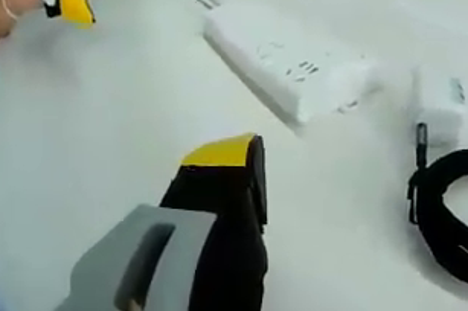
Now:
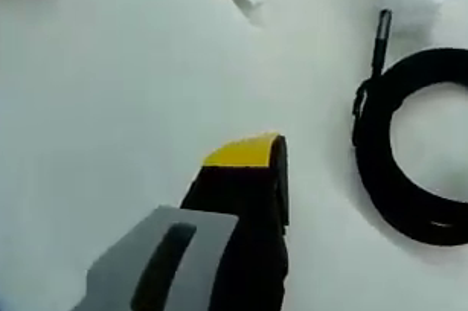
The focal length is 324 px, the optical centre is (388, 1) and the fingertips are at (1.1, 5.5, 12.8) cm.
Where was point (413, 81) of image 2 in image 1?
[453, 172]
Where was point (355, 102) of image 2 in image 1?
[409, 191]
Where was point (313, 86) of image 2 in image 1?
[364, 185]
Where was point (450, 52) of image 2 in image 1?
out of view
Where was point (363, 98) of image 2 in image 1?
[414, 187]
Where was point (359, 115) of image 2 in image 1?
[413, 199]
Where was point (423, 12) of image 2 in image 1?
[450, 124]
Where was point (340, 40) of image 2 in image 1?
[382, 153]
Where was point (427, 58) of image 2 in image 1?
[461, 156]
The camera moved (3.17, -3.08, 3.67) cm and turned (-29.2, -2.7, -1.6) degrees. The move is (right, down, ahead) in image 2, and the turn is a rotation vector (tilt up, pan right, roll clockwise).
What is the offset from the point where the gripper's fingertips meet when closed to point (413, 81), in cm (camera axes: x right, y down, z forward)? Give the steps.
Match in image 1: (453, 172)
Lens distortion: too large to triangulate
Depth by eye ~ 14.9 cm
Right of the camera = (x - centre x) * depth / focal length = (413 - 388) * 14.9 / 324 = 1.1 cm
Down from the camera = (y - centre y) * depth / focal length = (81 - 1) * 14.9 / 324 = 3.7 cm
From the fingertips = (right, down, depth) - fingertips = (1.1, 3.7, 14.9) - (1.1, 5.5, 12.8) = (0.0, -1.8, 2.1) cm
If I closed now, would that point be between the fingertips? no
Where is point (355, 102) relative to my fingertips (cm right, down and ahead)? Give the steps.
Match in image 1: (409, 191)
Lens distortion: too large to triangulate
Depth by eye ~ 13.8 cm
Right of the camera ~ -1.5 cm
Down from the camera ~ 4.5 cm
From the fingertips = (right, down, depth) - fingertips = (-1.5, 4.5, 13.8) - (1.1, 5.5, 12.8) = (-2.6, -1.0, 1.0) cm
If I closed now, would that point be between the fingertips? maybe
